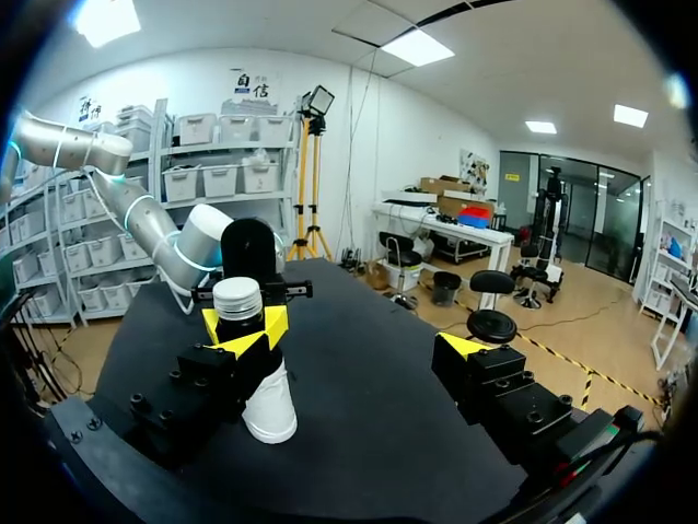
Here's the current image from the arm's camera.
the spot at pixel (x=371, y=291) distance to camera: 0.60 meters
distance from camera to the spot at pixel (x=309, y=230): 2.12 meters
the spot at pixel (x=340, y=163) to the spot at pixel (x=309, y=230) dist: 0.91 meters
camera-nearest of the spot at pixel (x=481, y=222) and the spot at pixel (x=405, y=210): The spot at pixel (x=481, y=222)
the spot at pixel (x=340, y=163) range from camera: 2.43 meters
more distant: the spot at pixel (x=204, y=213) or the spot at pixel (x=260, y=144): The spot at pixel (x=260, y=144)
